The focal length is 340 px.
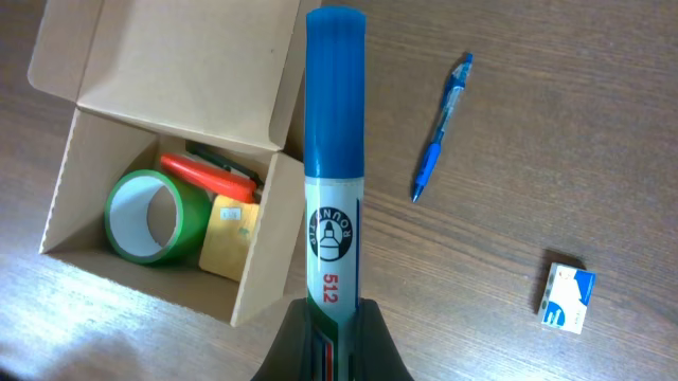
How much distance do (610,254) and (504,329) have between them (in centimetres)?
11.0

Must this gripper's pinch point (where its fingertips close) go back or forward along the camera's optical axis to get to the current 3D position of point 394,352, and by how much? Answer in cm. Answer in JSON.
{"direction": "back", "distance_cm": 3.0}

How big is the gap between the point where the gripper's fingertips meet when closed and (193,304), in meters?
0.219

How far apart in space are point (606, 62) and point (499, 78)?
0.288ft

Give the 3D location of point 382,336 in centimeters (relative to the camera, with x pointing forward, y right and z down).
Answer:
(7.1, 1.0, 3.0)

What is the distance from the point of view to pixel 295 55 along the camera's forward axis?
25.4 cm

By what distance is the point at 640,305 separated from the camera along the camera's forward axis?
0.284 metres

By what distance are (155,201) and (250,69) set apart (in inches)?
8.38

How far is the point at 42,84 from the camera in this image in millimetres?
267

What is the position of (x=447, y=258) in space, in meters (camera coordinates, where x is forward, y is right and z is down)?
(0.318, 0.103, 0.064)

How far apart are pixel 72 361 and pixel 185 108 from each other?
0.353 meters

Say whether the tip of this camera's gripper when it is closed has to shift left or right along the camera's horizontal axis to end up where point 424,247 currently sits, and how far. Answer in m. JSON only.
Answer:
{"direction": "right", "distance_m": 0.083}

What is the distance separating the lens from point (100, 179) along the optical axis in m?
0.326

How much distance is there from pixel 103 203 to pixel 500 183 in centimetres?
38.1

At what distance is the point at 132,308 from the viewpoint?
0.386m

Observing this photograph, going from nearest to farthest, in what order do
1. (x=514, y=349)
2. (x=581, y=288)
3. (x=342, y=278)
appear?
(x=342, y=278) → (x=581, y=288) → (x=514, y=349)

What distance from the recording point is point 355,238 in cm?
8.0

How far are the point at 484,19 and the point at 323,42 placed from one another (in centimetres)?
30.8

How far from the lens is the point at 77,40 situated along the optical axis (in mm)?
280

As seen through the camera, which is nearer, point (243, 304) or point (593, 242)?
point (243, 304)

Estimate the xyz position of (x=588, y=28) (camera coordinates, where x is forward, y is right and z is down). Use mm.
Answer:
(301, 224, -144)

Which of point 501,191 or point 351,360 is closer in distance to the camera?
point 351,360

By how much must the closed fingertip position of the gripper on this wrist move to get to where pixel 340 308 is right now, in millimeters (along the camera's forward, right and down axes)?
(-15, 1, -7)

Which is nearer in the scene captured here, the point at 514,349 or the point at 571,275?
the point at 571,275

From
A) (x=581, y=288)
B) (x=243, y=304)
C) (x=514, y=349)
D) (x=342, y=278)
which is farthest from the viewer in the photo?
(x=514, y=349)

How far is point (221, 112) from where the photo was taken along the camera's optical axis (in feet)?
0.863

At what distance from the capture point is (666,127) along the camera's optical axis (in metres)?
0.285
